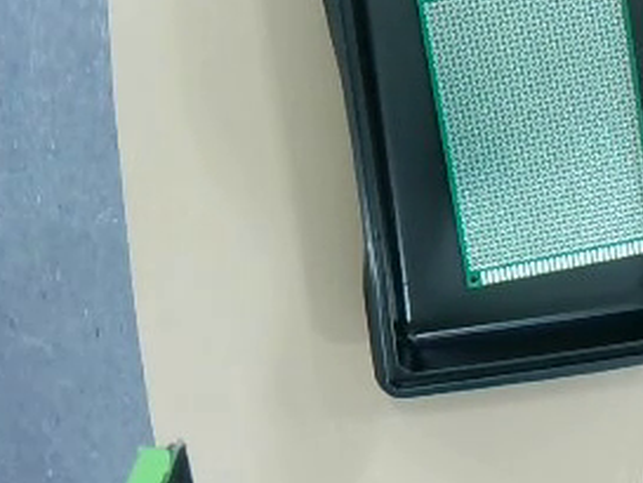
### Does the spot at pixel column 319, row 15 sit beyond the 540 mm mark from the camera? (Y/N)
N

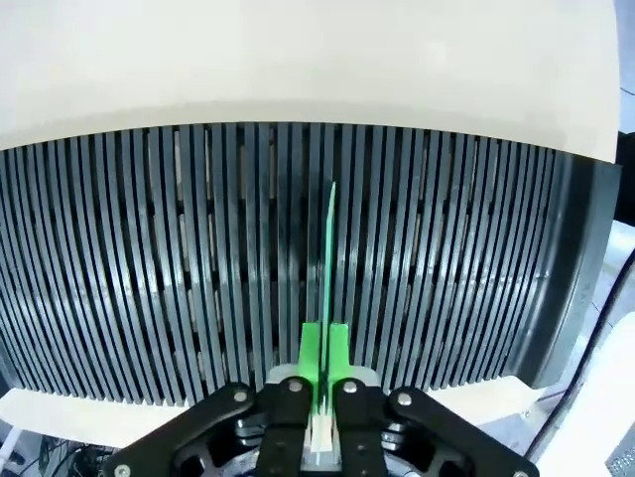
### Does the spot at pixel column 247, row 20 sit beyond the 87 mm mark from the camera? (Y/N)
Y

